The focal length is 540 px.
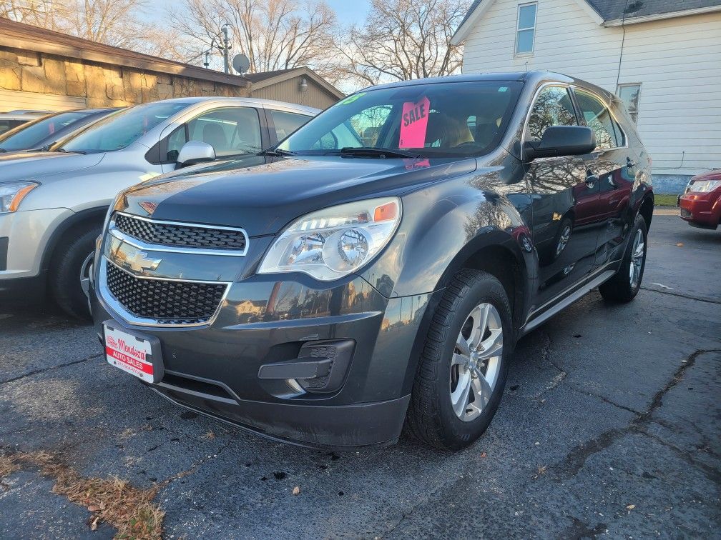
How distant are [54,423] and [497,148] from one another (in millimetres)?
2512

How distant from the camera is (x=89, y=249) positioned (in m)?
3.78

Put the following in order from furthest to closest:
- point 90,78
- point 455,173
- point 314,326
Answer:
point 90,78 > point 455,173 > point 314,326

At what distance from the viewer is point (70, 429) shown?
98.5 inches

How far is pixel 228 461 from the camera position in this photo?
2.28 meters

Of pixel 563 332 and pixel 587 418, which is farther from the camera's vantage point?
pixel 563 332

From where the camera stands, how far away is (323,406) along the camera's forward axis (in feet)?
6.09

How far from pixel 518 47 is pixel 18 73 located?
48.0 feet

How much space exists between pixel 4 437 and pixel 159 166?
236 centimetres

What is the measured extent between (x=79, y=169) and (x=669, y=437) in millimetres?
3940

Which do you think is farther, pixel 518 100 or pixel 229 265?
pixel 518 100

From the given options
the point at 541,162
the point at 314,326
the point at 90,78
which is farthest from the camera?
the point at 90,78

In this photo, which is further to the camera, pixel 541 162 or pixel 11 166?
pixel 11 166

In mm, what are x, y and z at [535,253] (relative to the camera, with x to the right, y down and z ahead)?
(873, -84, 2678)

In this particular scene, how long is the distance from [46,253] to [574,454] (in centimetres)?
335

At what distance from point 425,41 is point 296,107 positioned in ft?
110

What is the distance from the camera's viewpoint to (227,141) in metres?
4.79

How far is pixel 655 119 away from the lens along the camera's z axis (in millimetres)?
15875

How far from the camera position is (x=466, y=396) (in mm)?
2291

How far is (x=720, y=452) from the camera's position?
94.5 inches

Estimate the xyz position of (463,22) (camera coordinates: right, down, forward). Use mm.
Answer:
(3613, -8723, 18891)

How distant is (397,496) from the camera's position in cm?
206

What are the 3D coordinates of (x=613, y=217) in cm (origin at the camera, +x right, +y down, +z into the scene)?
(177, -37, 376)
